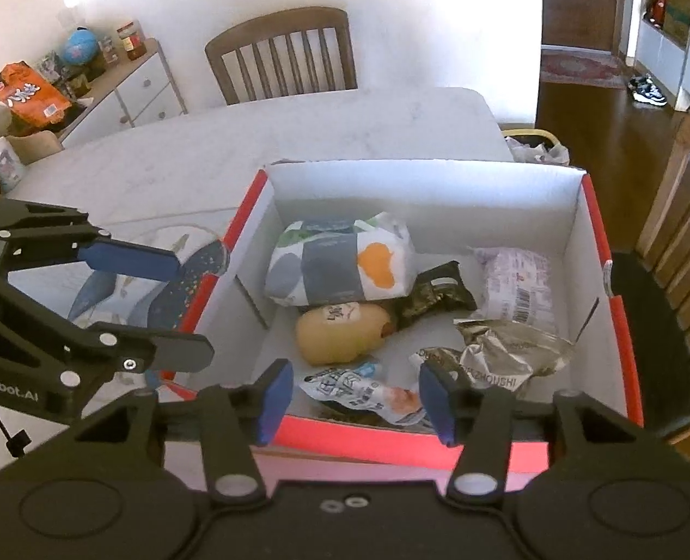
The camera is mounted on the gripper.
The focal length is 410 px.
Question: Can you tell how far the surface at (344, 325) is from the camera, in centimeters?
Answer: 30.1

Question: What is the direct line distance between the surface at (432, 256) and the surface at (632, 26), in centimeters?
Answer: 292.6

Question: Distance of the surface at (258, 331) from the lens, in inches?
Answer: 13.7

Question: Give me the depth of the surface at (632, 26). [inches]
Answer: 72.3

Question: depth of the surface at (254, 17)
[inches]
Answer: 42.9

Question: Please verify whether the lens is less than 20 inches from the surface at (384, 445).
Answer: Yes.

